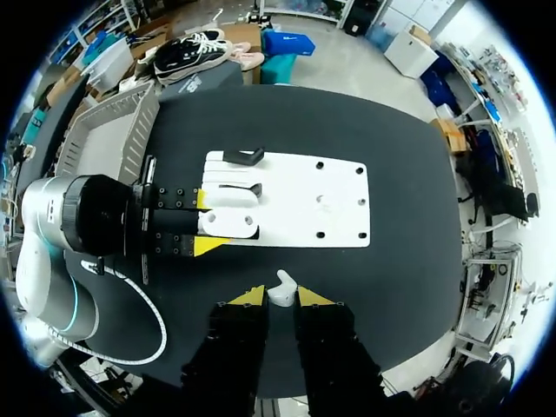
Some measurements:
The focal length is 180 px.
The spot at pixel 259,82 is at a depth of 0.954 meters.
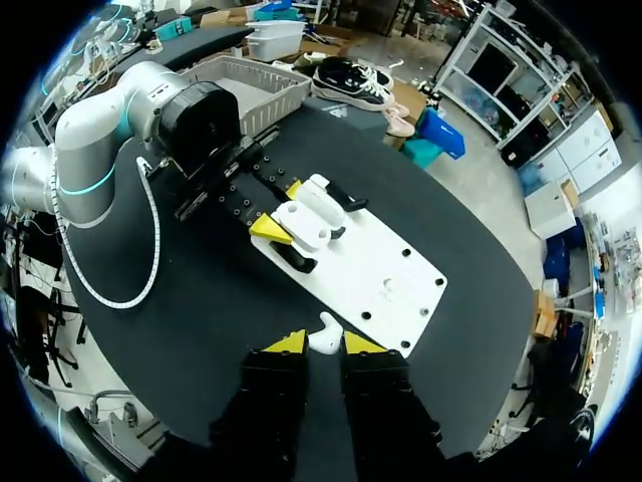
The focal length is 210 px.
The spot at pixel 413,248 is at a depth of 0.344 meters.
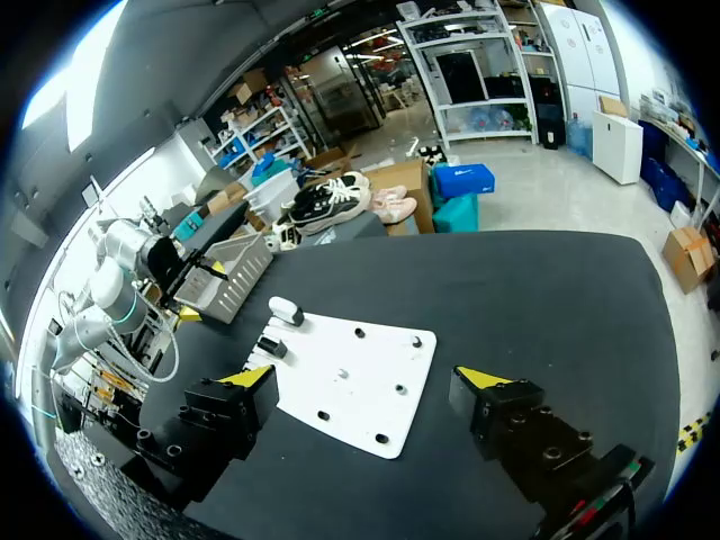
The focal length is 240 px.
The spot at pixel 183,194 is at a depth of 3.386 meters.
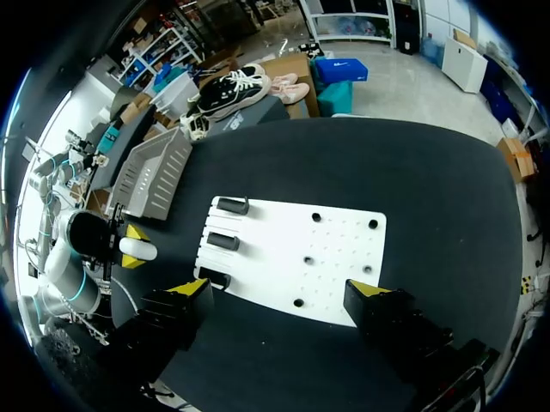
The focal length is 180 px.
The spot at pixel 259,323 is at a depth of 0.241 meters.
